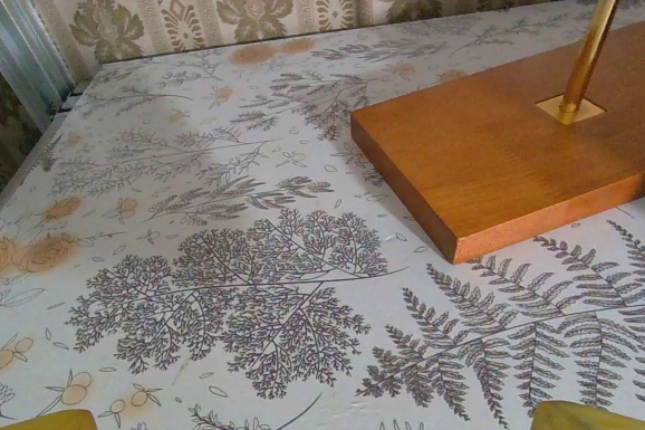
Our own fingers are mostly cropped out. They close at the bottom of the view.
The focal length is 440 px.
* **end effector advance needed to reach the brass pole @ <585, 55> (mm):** 169
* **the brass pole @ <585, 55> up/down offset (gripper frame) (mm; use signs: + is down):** -74
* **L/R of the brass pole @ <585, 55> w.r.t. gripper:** right
